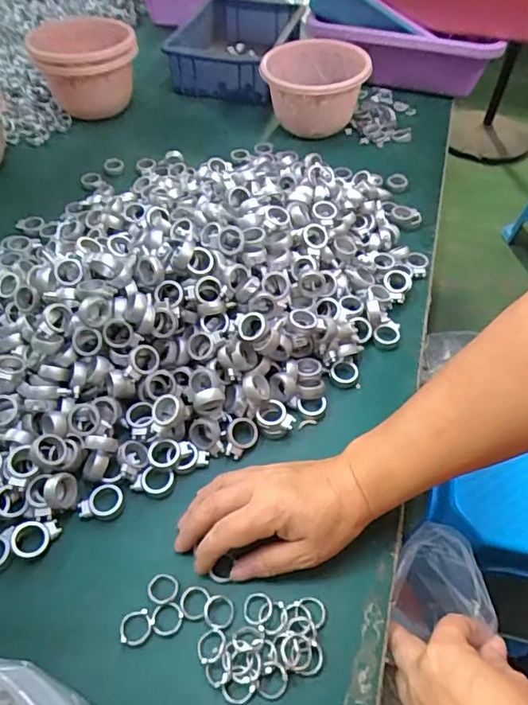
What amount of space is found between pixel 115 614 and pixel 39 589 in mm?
60

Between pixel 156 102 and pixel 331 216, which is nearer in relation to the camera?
pixel 331 216

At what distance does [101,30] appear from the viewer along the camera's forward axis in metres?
0.806

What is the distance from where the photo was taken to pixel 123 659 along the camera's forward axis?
338 mm

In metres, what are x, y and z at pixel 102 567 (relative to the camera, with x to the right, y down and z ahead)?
(-0.117, 0.157, 0.377)

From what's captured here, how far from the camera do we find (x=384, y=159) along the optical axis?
2.268 feet

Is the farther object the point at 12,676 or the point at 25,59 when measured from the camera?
the point at 25,59

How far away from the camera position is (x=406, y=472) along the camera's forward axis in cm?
34.3

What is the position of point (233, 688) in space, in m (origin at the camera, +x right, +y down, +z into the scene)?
(-0.019, 0.213, 0.328)

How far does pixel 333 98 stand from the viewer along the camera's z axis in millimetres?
665

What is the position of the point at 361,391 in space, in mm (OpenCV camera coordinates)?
(90, 36, 477)

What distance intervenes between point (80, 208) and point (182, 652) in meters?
0.512

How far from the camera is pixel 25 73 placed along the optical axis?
894 millimetres

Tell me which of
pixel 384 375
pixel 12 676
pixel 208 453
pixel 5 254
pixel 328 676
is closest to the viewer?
pixel 12 676

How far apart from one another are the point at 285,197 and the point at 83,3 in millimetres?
1017

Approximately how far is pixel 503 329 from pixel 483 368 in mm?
26

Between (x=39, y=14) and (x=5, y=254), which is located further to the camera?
(x=39, y=14)

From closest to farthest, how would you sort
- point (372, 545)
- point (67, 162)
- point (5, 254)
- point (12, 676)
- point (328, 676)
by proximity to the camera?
point (12, 676) < point (328, 676) < point (372, 545) < point (5, 254) < point (67, 162)

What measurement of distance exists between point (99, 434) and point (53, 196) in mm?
425

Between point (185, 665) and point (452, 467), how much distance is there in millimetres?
216

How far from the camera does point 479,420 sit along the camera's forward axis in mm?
315

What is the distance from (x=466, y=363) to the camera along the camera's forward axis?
324 millimetres

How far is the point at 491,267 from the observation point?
1548 mm
